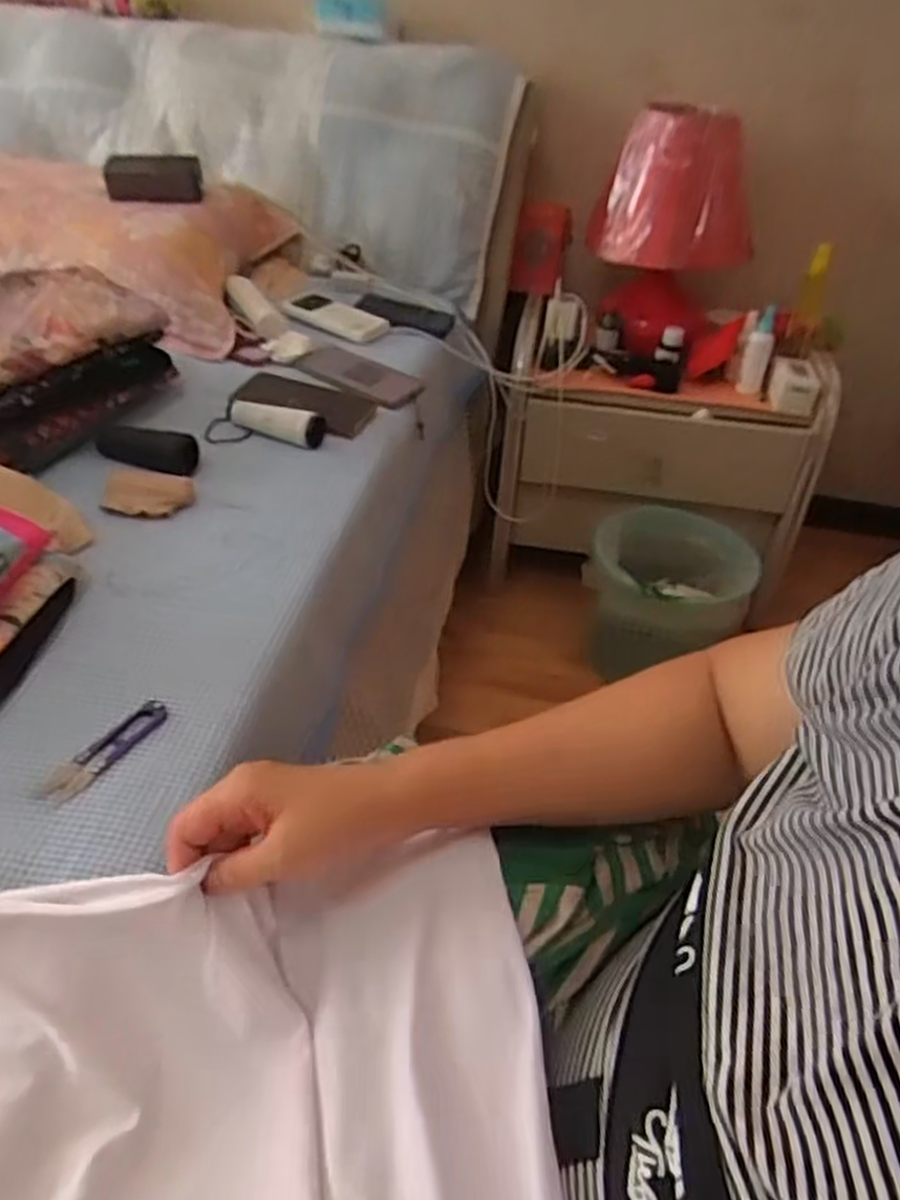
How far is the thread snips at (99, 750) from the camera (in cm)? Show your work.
Edges: (46, 799), (166, 705)
Physical span ~ 10.5 cm
Span in the image = sqrt((166 - 46)**2 + (799 - 705)**2) = 152 px
Focal length ~ 800 px
Distance = focal length * physical span / span in the image = 800 * 10.5 / 152 = 55.3 cm
